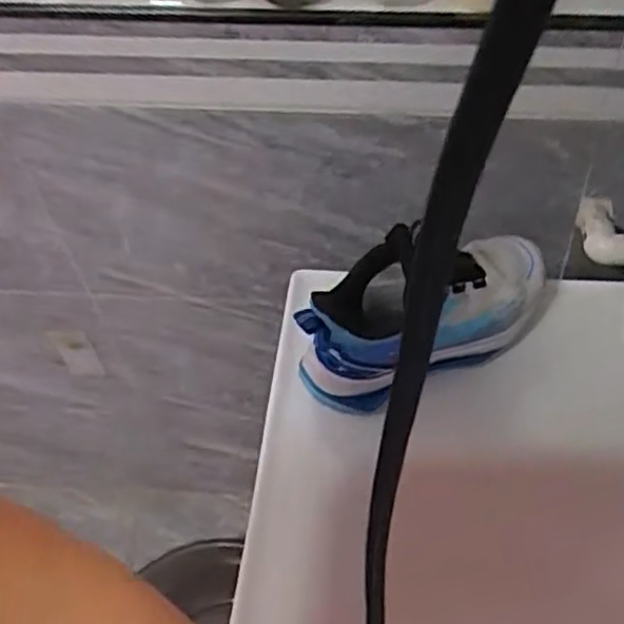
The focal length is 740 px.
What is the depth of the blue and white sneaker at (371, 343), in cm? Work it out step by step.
Opposite edges: (299, 364), (539, 248)
Physical size parallel to the image plane ≈ 21.0 cm
Apparent size = √((539 - 299)² + (364 - 248)²) = 267 px
Distance = focal length × physical size / apparent size = 740 × 21.0 / 267 = 58.2 cm
